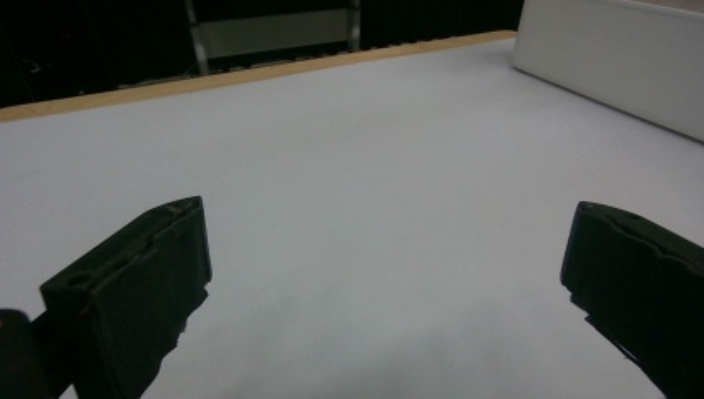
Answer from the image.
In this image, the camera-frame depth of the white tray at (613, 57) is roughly 14 in.
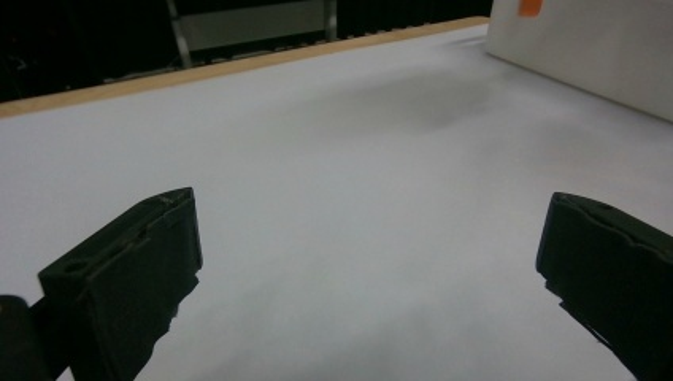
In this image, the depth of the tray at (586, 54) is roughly 14 in.
